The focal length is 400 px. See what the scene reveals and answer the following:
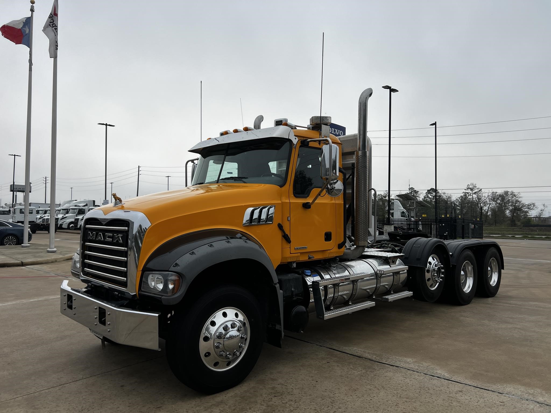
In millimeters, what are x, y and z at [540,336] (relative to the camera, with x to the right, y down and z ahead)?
(3566, 1746, 5438)

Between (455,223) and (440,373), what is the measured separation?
510 cm

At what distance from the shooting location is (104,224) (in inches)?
155

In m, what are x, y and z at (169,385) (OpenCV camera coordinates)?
(-1.01, 1.71, 3.86)

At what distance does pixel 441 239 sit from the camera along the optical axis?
27.7 feet

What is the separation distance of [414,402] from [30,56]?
18178mm

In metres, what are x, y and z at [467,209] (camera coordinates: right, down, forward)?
(27.37, 0.44, 57.66)

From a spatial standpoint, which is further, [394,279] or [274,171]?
[394,279]

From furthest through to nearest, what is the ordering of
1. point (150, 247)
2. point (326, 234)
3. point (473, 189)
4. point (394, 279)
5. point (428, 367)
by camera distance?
1. point (473, 189)
2. point (394, 279)
3. point (326, 234)
4. point (428, 367)
5. point (150, 247)

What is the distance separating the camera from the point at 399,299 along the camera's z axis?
26.1 feet

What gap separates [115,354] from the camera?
15.5 ft

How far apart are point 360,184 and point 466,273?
3621 millimetres

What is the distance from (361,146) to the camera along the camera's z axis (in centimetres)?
573

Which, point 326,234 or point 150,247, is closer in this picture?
point 150,247

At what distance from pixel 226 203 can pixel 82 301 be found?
5.36ft

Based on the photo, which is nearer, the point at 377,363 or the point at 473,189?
the point at 377,363

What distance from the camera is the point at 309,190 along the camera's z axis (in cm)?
487

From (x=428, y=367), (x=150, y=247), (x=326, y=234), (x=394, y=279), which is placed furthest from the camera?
(x=394, y=279)

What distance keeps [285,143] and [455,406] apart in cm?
311

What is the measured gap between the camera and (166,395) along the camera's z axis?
366cm

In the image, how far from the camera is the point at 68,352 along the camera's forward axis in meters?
4.77

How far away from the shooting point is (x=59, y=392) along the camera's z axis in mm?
3693

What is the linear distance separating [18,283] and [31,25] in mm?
11383
